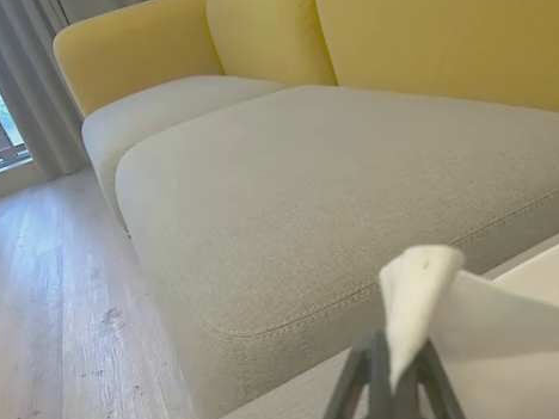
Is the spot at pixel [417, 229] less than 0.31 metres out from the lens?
No
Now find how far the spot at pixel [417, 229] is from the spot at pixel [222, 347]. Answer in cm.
About 20.5 centimetres, straight-line.
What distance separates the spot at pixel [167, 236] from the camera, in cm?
Roughly 76.9 centimetres from the viewpoint.
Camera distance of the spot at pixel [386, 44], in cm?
I'd say 122.5 centimetres.
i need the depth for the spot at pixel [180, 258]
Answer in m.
0.677 metres, roughly.
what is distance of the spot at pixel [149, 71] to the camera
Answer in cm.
It's about 261.6 centimetres away.
